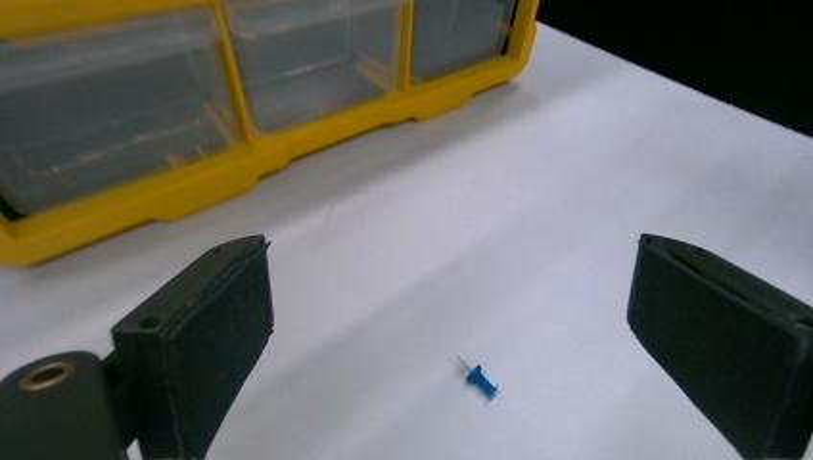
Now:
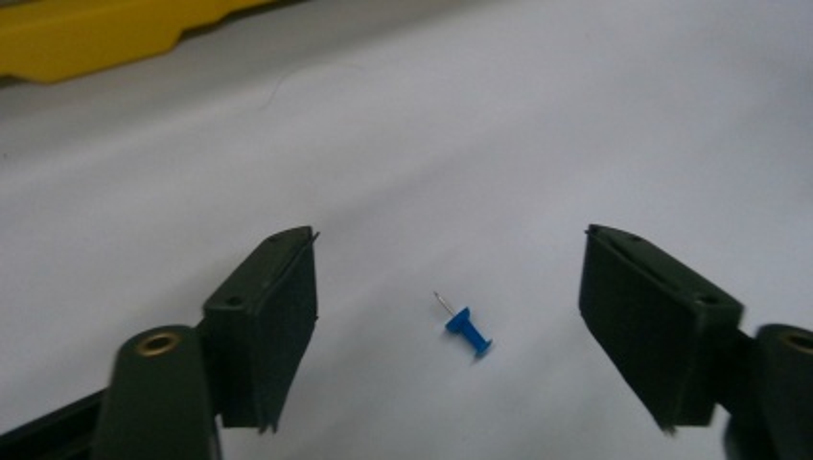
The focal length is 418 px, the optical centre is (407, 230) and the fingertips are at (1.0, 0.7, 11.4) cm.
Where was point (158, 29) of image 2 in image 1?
[242, 179]
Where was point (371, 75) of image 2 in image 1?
[396, 197]
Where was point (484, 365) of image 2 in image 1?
[493, 404]
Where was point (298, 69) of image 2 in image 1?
[343, 197]
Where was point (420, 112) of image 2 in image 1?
[436, 222]
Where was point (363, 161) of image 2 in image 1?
[396, 263]
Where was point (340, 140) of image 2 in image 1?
[378, 249]
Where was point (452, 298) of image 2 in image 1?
[468, 358]
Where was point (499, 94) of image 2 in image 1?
[493, 204]
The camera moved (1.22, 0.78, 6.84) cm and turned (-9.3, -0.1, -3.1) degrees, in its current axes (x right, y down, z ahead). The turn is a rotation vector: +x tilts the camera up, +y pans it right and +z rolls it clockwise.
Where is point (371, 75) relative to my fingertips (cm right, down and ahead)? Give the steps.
Match in image 1: (396, 197)
Lens distortion: small
With the camera's turn undone = (396, 197) rotated by (9.3, 0.1, 3.1) degrees = (400, 127)
Shift in y = 127 - 75 = 52 px
Pixels from centre = 127 - 230 = -103 px
Depth = (focal length * move down - pixels from centre * move ahead) / shift = (418 * 0.78 - (-103) * 6.84) / 52 = (326.04 - (-704.52)) / 52 = 1030.56 / 52 = 19.8 cm
Right of the camera = (x - centre x) * depth / focal length = (371 - 407) * 19.8 / 418 = -1.7 cm
Down from the camera = (y - centre y) * depth / focal length = (75 - 230) * 19.8 / 418 = -7.3 cm
Offset = (right, down, depth) - fingertips = (-1.7, -7.3, 19.8) - (1.0, 0.7, 11.4) = (-2.7, -8.0, 8.4) cm
Between the fingers? no
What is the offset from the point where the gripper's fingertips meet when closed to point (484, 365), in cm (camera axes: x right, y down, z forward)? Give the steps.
Match in image 1: (493, 404)
Lens distortion: small
With the camera's turn undone = (493, 404) rotated by (9.3, 0.1, 3.1) degrees = (482, 333)
Shift in y = 333 - 365 = -32 px
Pixels from centre = 333 - 230 = 103 px
Depth = (focal length * move down - pixels from centre * move ahead) / shift = (418 * 0.78 - 103 * 6.84) / (-32) = (326.04 - 704.52) / (-32) = -378.48 / (-32) = 11.8 cm
Right of the camera = (x - centre x) * depth / focal length = (484 - 407) * 11.8 / 418 = 2.2 cm
Down from the camera = (y - centre y) * depth / focal length = (365 - 230) * 11.8 / 418 = 3.8 cm
Offset = (right, down, depth) - fingertips = (2.2, 3.8, 11.8) - (1.0, 0.7, 11.4) = (1.2, 3.1, 0.4) cm
Between the fingers? no
